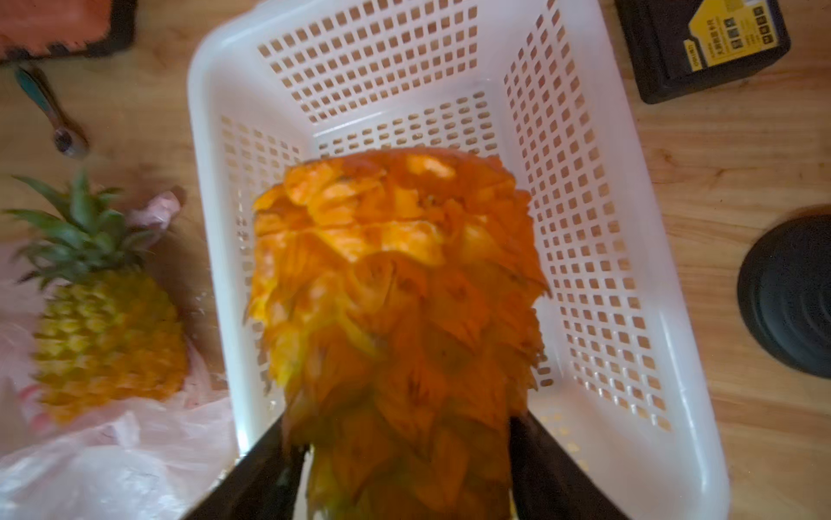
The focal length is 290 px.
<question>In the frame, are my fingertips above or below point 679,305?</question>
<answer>below</answer>
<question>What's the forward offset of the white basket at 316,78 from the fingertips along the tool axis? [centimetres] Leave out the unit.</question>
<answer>21.4</answer>
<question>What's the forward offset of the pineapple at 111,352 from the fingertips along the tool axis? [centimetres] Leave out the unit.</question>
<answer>12.0</answer>
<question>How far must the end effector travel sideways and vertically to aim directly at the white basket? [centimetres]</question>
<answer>7.8 to the left, then 10.1 up</answer>
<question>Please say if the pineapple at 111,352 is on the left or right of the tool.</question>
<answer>left</answer>
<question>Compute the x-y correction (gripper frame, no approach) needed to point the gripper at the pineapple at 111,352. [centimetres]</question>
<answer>25.2 to the left, then 9.2 down</answer>
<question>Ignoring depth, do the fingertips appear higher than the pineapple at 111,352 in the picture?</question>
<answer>no</answer>
